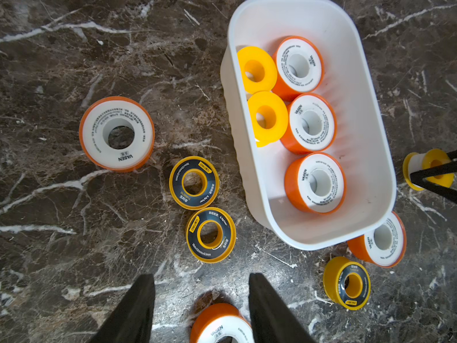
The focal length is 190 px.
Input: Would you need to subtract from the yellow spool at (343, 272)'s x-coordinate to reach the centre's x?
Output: Yes.
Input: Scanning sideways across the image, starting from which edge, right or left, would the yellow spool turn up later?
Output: Left.
